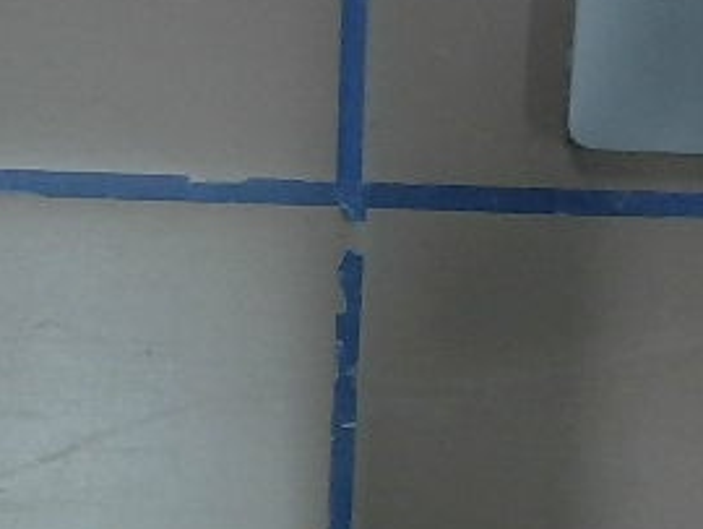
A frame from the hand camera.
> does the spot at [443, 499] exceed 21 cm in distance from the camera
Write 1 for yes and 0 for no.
1
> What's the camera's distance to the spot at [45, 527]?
47.9 cm
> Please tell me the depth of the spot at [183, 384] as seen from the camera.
47.9 cm
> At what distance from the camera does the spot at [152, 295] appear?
47.7 cm
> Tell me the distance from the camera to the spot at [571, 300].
48.7 cm
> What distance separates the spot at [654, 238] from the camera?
48.8 cm
